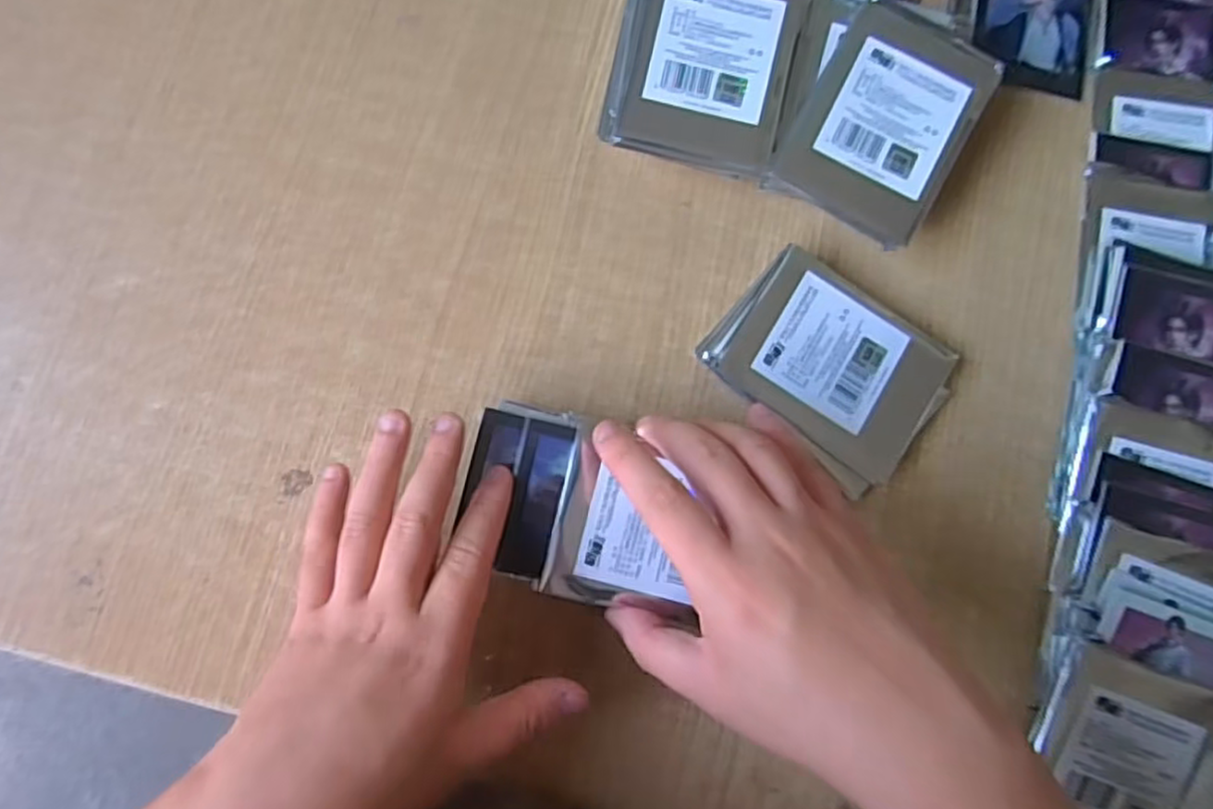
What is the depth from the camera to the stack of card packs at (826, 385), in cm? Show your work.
Edge pixels: (748, 288), (918, 437)
Real size across the line of sight ≈ 11.8 cm
Size in the image = √((918 − 748)² + (437 − 288)²) = 226 px
Focal length ≈ 700 px
Depth = focal length × real size / size in the image = 700 × 11.8 / 226 = 36.5 cm
